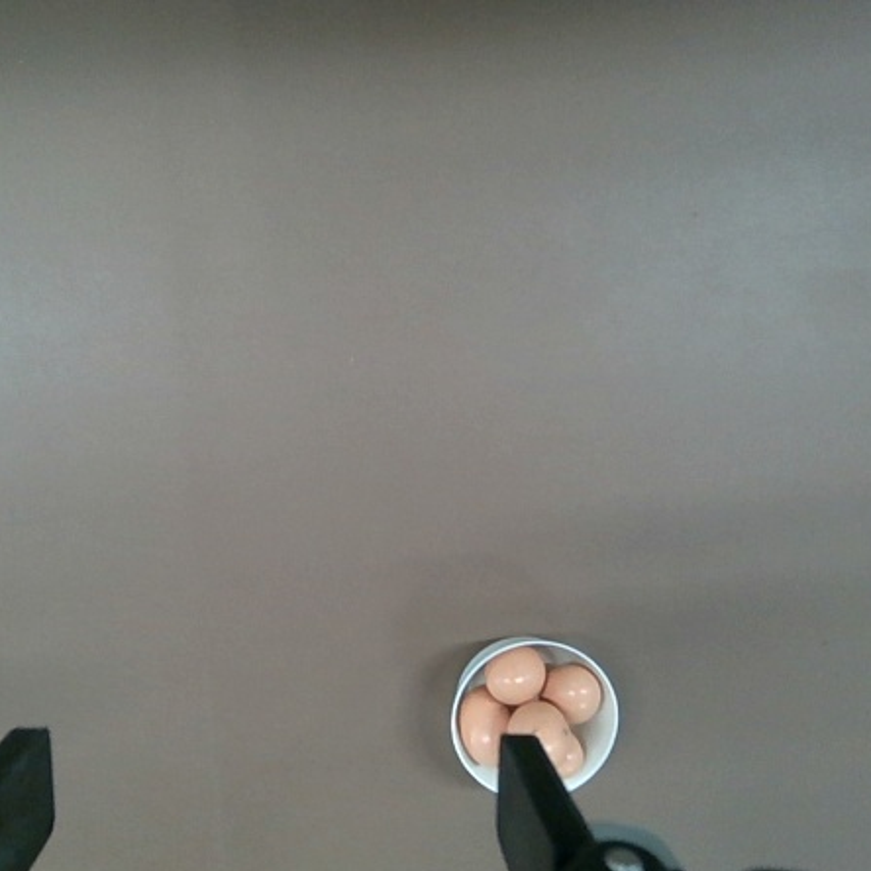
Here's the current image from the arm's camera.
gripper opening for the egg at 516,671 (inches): 1.7
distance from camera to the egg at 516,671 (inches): 20.4
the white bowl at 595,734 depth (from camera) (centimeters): 53.5
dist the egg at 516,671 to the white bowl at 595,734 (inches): 3.1
